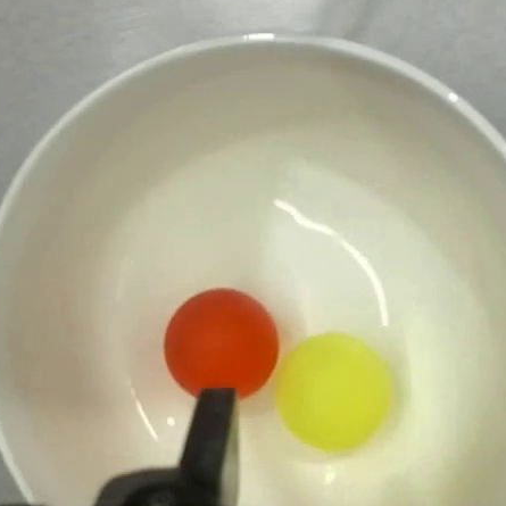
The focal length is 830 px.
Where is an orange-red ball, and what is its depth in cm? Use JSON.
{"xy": [221, 338], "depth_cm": 27.7}
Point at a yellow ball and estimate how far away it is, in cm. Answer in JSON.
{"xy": [332, 381], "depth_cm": 29.5}
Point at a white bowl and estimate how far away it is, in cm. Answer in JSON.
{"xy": [272, 167], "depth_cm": 29.2}
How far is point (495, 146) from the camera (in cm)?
22.4
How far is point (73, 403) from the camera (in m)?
0.281
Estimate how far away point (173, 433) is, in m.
0.302
